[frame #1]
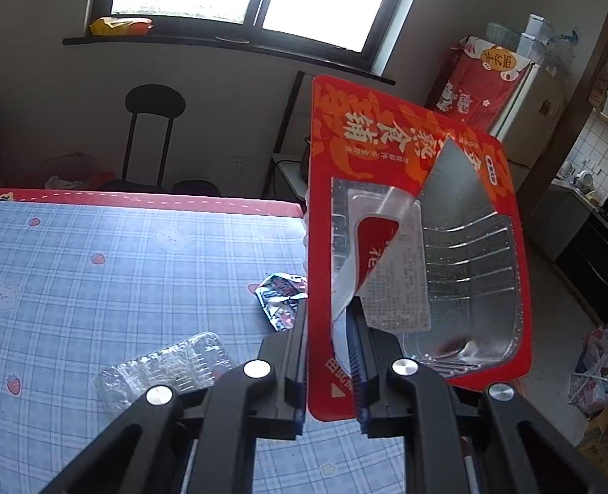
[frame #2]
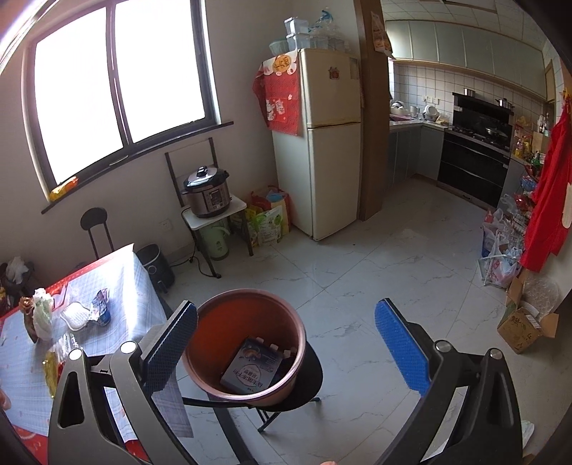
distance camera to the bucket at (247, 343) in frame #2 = 53 centimetres
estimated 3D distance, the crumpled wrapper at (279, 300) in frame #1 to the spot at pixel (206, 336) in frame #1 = 13 centimetres
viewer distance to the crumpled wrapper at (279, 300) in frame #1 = 46 centimetres
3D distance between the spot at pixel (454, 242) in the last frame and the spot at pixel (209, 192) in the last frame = 197 centimetres
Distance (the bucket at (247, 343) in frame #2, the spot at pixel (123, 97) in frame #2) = 166 centimetres
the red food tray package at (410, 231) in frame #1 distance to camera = 13 centimetres
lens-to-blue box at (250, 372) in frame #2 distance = 47 centimetres
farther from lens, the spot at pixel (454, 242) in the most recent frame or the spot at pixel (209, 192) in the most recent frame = the spot at pixel (454, 242) in the most recent frame
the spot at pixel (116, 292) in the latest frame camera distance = 46 centimetres
